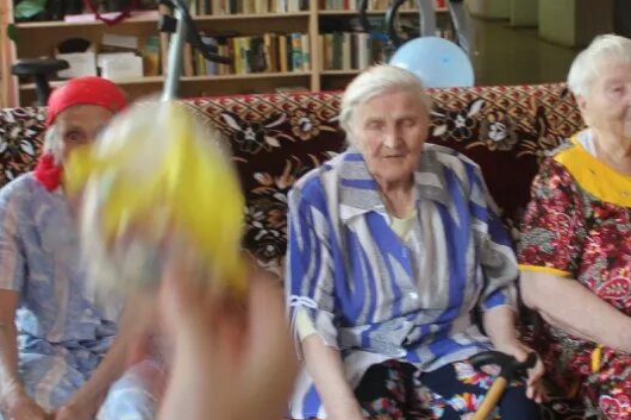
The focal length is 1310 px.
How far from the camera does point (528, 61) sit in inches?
455

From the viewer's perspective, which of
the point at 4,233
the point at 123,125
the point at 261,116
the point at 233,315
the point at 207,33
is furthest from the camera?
the point at 207,33

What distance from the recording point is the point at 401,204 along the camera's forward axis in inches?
109

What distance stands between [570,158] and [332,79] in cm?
470

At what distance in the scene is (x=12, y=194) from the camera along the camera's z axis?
8.52 feet

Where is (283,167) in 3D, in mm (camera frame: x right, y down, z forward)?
(-73, -101, 3084)

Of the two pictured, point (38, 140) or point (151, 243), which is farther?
point (38, 140)

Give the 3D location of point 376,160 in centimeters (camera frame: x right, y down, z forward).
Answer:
(13, -11, 275)

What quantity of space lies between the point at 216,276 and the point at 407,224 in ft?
6.87

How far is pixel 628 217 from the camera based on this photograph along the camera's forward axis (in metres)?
2.77

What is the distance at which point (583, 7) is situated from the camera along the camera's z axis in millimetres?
12300

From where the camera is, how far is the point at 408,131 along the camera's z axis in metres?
2.74

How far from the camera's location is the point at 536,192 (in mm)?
2833

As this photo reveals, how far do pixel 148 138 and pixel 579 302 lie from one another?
1.95 m

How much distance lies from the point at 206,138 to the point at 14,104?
6277 mm

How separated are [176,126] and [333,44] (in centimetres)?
652

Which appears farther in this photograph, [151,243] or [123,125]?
[123,125]

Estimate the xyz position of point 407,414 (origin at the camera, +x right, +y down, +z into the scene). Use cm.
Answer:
(19, 41, 264)

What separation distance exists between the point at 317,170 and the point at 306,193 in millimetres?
72

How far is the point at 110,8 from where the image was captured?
7027mm

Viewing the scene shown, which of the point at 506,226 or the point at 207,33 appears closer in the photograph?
the point at 506,226

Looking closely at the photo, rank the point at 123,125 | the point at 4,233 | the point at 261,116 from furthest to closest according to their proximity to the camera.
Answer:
1. the point at 261,116
2. the point at 4,233
3. the point at 123,125

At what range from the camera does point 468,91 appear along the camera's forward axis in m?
3.25
